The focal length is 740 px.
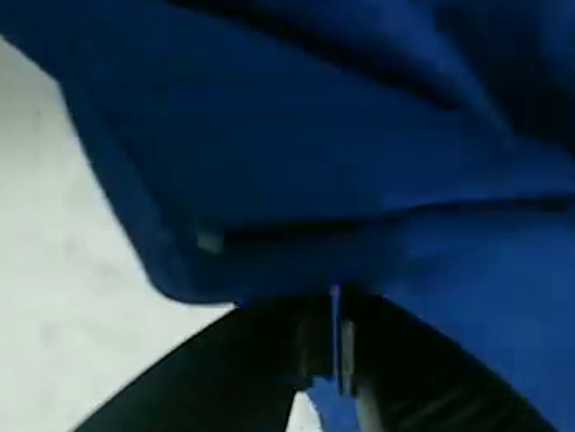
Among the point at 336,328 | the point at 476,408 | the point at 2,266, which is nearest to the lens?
the point at 476,408

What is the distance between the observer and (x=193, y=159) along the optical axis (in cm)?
13.9

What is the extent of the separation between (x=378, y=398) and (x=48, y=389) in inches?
3.71

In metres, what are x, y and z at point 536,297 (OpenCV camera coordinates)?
(0.053, 0.018, 0.156)

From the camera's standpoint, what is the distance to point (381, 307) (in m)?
0.128

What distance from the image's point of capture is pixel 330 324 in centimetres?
13.2

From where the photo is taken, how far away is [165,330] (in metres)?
0.166

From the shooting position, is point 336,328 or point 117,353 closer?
point 336,328

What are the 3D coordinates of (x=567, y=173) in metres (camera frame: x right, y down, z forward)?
(0.056, -0.008, 0.144)

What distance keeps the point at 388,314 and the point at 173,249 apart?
0.145 ft

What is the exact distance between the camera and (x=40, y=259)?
6.26 inches

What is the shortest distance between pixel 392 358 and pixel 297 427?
0.071 metres

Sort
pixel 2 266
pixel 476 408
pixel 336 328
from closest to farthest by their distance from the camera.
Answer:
1. pixel 476 408
2. pixel 336 328
3. pixel 2 266

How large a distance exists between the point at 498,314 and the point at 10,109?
106 millimetres

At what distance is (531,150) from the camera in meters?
0.144

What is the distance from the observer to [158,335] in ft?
0.545

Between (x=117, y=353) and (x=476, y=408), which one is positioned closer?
(x=476, y=408)

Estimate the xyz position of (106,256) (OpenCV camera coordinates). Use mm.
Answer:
(-37, 8, 159)

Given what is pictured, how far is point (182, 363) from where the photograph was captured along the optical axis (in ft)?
0.363

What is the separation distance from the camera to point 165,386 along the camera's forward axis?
0.105 metres

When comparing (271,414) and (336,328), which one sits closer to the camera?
(271,414)

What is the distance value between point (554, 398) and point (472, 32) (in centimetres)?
8.4

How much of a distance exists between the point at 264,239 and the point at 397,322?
1.34 inches
